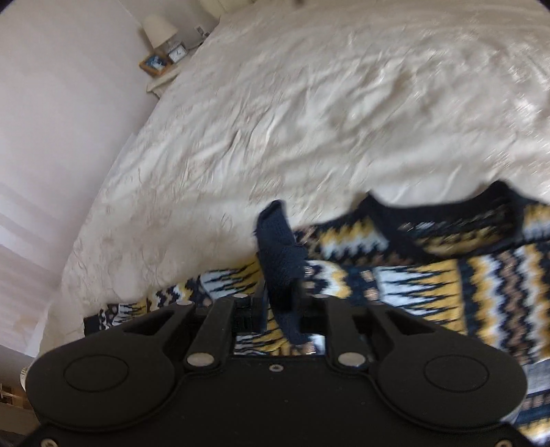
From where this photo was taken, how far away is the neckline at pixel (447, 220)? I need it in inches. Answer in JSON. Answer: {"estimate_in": 9.1}
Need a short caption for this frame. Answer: Gripper handling patterned clothes on a bed
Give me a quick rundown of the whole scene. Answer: Dark patterned clothing with navy, white and yellowish areas is spread out on a pale, wrinkled bed-like surface. A black two-fingered gripper reaches in from the bottom, with a bit of dark fabric bunched up at its fingers. In the top left corner there's a small lamp with a pale shade beside the bed.
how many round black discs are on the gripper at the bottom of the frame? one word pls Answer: Two
